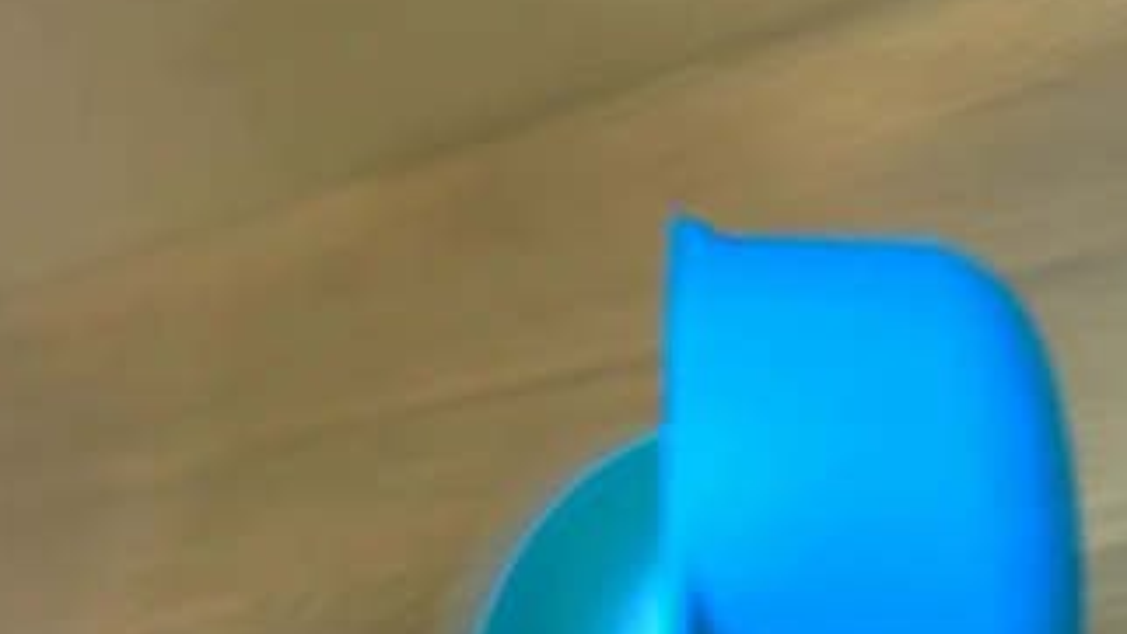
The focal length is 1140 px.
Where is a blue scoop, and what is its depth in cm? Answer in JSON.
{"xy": [866, 460], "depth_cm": 10.1}
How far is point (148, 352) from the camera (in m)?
0.737
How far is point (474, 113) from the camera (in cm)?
63.4
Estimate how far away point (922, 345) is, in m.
0.109
